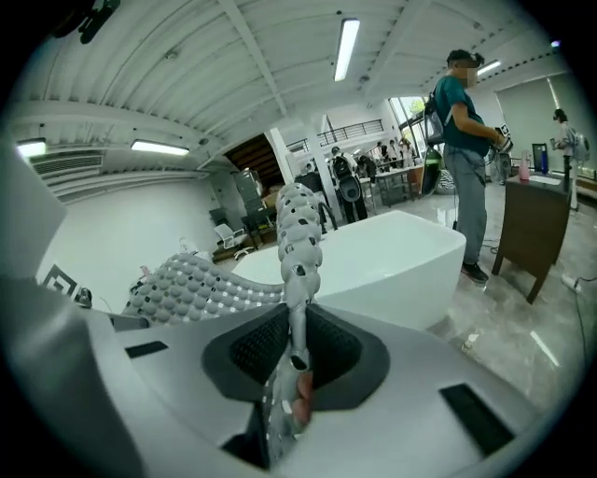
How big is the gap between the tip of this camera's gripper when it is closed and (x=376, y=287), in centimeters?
53.0

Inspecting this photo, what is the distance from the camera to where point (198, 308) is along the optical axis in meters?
0.227

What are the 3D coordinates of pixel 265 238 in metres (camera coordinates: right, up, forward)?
(-0.901, -0.064, 3.539)

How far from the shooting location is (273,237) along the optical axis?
3.494 metres

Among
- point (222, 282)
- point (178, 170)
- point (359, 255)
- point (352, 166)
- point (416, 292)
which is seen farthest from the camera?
point (178, 170)

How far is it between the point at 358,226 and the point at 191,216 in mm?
4093

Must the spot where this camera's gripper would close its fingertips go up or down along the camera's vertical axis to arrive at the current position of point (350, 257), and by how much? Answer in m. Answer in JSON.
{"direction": "down", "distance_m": 0.061}

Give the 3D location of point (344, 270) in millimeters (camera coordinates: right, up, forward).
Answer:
(210, -163, 641)

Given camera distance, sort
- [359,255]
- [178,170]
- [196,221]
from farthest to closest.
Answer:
[196,221] → [178,170] → [359,255]

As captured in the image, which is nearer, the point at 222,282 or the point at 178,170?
the point at 222,282

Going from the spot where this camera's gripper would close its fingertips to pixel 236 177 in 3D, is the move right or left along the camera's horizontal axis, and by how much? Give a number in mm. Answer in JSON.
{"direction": "left", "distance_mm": 1692}

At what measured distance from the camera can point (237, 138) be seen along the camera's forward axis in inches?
109.54

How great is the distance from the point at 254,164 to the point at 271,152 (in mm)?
672

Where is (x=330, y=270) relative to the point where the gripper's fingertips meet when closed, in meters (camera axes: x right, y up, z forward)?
(0.157, -0.118, 0.574)

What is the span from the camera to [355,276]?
22.47 inches

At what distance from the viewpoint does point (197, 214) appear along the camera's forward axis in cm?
346.7

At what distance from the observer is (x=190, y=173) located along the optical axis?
2956 mm

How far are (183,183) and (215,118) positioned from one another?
7.193 feet

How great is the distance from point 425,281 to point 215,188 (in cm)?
563.2

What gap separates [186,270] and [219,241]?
14.564ft

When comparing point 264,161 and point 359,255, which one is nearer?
point 359,255

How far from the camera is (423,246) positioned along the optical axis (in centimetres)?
56.0

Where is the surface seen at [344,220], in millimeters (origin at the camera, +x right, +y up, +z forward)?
(1015, 350, 3131)

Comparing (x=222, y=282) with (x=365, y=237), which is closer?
(x=222, y=282)

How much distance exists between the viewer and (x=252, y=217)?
3.188m

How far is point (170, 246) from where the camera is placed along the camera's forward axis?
247.2 centimetres

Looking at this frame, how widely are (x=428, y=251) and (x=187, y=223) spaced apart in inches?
172.94
